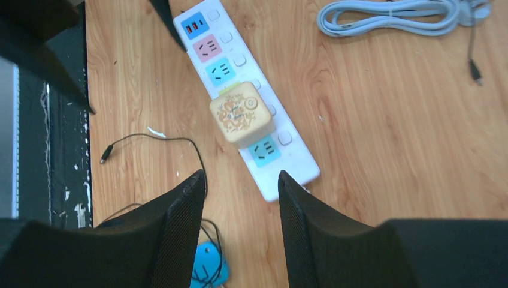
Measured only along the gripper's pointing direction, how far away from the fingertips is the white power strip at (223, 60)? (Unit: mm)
Approximately 238 mm.

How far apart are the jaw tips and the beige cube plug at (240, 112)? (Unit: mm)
Approximately 143 mm.

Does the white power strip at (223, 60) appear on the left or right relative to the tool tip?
Left.

